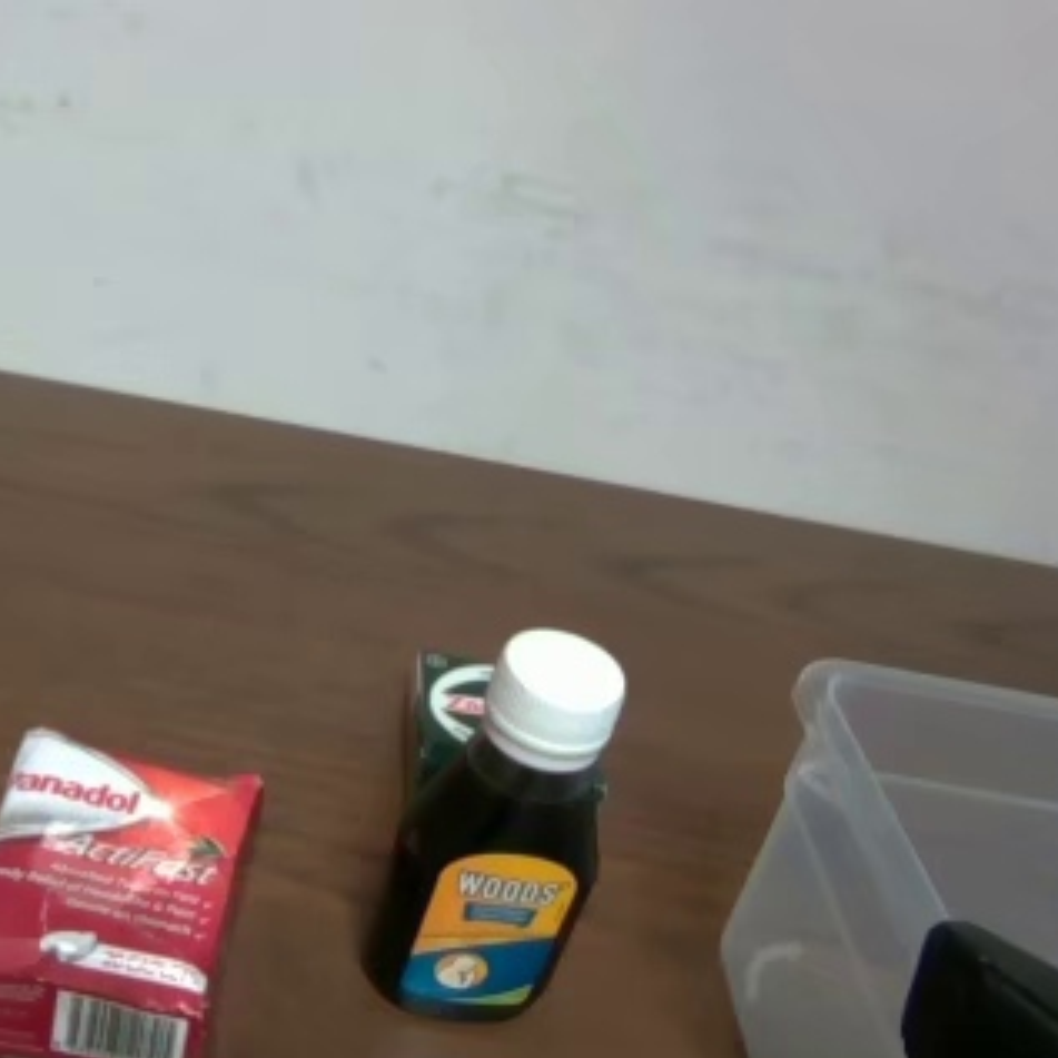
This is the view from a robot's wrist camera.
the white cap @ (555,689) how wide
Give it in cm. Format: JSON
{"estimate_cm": 3}
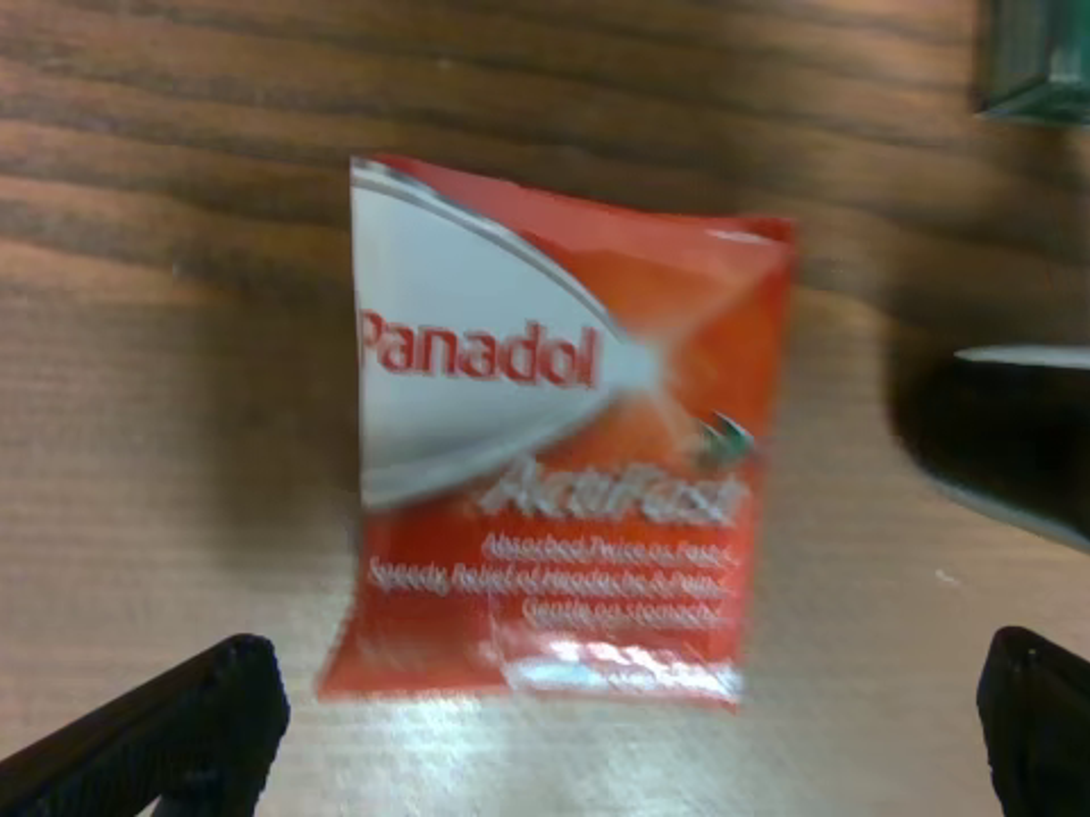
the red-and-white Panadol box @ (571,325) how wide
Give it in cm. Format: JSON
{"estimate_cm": 6}
